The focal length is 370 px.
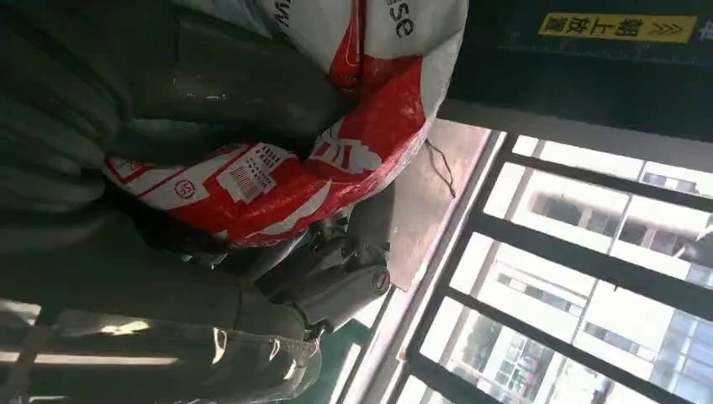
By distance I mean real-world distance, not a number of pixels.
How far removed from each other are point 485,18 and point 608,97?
108mm

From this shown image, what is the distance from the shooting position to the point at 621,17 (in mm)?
234

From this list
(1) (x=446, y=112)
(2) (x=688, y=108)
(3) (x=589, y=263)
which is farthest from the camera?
(3) (x=589, y=263)

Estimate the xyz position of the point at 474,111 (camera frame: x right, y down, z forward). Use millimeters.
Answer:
(86, -69, 266)

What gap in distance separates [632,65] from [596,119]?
0.04 meters

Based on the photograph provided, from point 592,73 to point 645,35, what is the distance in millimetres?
37

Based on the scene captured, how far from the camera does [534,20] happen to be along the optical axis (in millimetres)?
258

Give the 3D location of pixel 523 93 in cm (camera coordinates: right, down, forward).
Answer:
(11.3, -7.6, 24.5)

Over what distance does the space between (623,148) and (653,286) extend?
5.049ft

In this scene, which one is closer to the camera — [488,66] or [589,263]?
[488,66]

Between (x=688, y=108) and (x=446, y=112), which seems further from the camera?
(x=446, y=112)

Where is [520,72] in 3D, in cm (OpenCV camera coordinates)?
(11.3, -9.2, 25.0)

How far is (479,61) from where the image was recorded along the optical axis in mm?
264

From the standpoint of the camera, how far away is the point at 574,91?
232 millimetres

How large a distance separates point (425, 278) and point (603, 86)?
1406mm

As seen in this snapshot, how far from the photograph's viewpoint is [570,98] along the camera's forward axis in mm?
232

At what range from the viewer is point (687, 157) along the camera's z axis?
0.703 feet

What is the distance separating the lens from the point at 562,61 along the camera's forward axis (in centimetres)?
24.1

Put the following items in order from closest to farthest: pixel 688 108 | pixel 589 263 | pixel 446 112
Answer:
pixel 688 108
pixel 446 112
pixel 589 263

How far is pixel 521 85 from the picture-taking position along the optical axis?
0.810ft

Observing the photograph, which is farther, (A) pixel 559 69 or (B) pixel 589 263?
(B) pixel 589 263

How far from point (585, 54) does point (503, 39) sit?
0.06 m

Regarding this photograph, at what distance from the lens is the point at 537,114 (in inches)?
9.38
